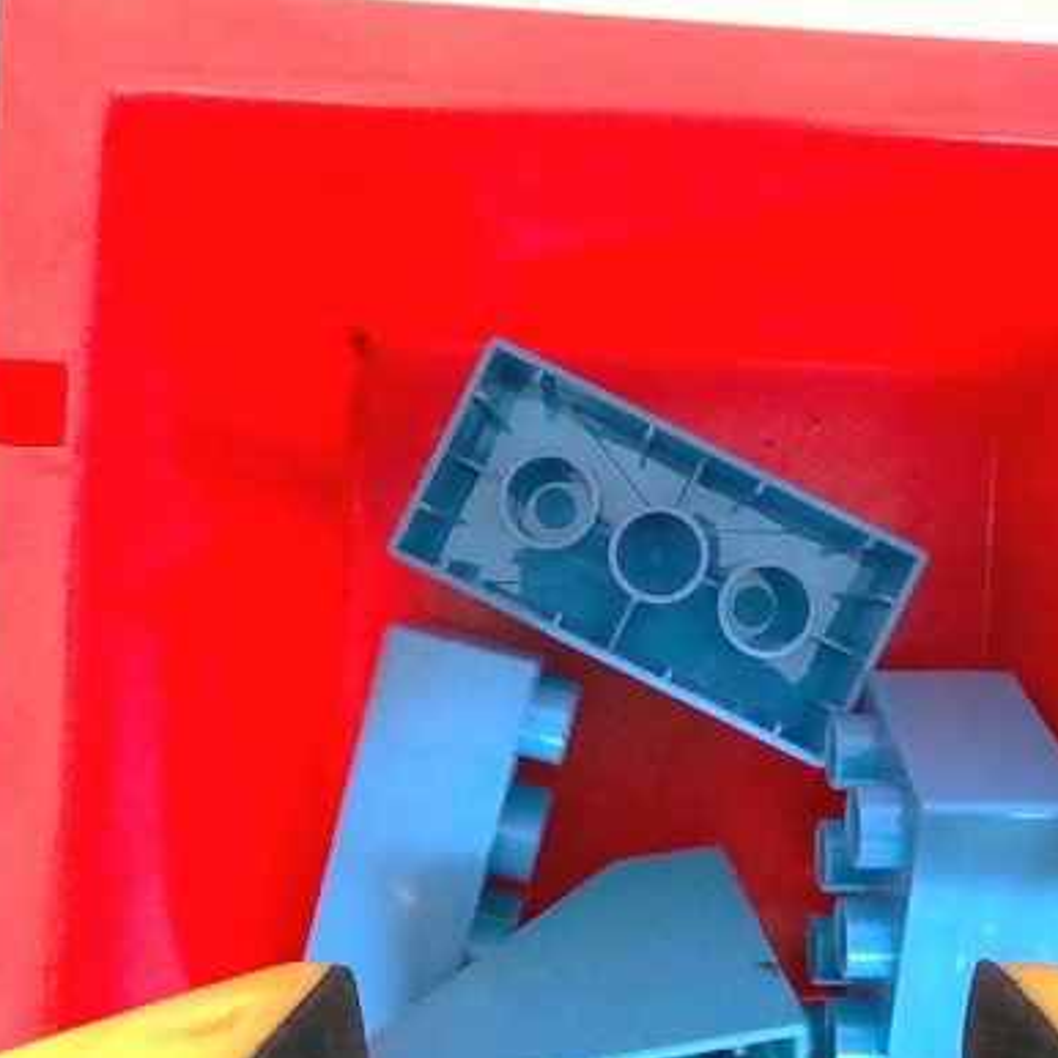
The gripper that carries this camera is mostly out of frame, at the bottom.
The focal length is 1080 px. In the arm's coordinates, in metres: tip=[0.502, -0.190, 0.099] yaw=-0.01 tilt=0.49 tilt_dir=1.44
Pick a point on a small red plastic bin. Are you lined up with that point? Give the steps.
Small red plastic bin: pixel (700, 78)
Where the gripper would land: (636, 886)
Offset right in the image: about 0.003 m
Offset up in the image: about 0.078 m
Image right, in the arm's axes = (cos(yaw), sin(yaw)) = (cos(-0.01), sin(-0.01)) = (1.000, -0.010)
Image up, in the arm's axes = (-sin(yaw), cos(yaw)) = (0.010, 1.000)
Move = offset right * image right + offset up * image up = 0.003 * (1.000, -0.010) + 0.078 * (0.010, 1.000) = (0.004, 0.078) m
New position = tip + move = (0.502, -0.190) + (0.004, 0.078) = (0.506, -0.112) m
Distance to move = sqrt(0.004^2 + 0.078^2) = 0.078 m
Lined up (within 0.02 m)? 0.078 >= 0.02, so no
